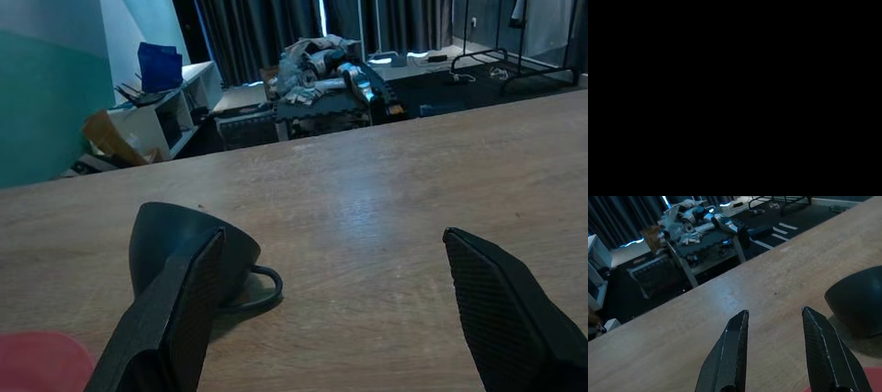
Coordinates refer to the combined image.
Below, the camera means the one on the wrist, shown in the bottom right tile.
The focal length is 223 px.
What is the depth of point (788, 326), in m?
0.338
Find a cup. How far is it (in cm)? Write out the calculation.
Position in the image: (867, 299)
Edges: (857, 272), (879, 334)
Span in the image = sqrt((879 - 857)**2 + (334 - 272)**2) = 66 px
Actual span ~ 7.7 cm
Depth = focal length * actual span / span in the image = 223 * 7.7 / 66 = 26.0 cm
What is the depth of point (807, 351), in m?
0.097
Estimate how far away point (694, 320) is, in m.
0.416
